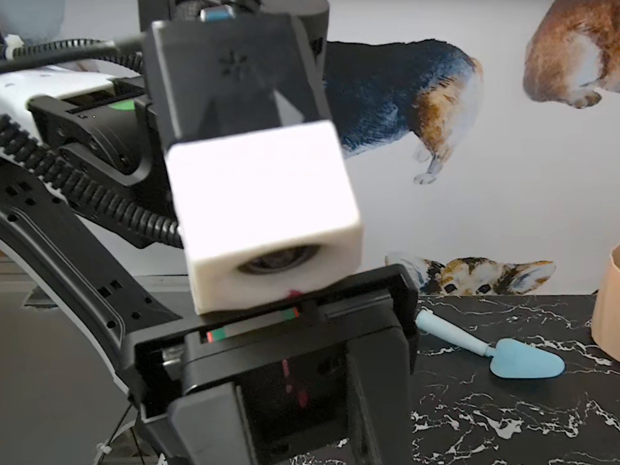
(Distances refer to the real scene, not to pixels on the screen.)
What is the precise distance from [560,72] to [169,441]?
0.589 meters

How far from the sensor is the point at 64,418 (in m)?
0.508

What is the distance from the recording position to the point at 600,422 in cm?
43.3

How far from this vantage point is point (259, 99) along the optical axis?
81mm

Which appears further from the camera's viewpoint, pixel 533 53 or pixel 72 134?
pixel 533 53

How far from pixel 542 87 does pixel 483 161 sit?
11.0 cm

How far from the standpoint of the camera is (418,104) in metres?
0.566

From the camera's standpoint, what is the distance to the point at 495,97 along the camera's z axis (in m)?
0.551

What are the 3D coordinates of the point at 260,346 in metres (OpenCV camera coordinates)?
(-0.015, 0.034, 0.134)

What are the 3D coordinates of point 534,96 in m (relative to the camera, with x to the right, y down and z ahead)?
(0.295, -0.164, 0.545)

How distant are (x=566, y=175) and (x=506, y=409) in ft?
1.086

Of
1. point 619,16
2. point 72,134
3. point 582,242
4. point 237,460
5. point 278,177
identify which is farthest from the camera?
point 582,242

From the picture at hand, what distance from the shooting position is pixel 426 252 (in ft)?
2.190

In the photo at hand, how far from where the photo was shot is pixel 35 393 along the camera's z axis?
540 millimetres

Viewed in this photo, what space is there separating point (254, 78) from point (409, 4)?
1.650ft

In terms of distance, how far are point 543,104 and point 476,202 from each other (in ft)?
0.485

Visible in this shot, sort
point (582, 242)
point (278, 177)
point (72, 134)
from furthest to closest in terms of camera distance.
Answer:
point (582, 242), point (72, 134), point (278, 177)

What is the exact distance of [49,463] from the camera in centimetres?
46.2

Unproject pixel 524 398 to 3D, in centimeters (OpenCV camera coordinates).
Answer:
(26.4, 19.0, 47.2)

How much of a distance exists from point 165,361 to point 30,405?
0.493 m

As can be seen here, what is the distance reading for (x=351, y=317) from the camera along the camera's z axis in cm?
13.9

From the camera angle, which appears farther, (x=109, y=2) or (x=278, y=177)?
(x=109, y=2)

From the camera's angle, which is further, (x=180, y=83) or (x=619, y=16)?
(x=619, y=16)
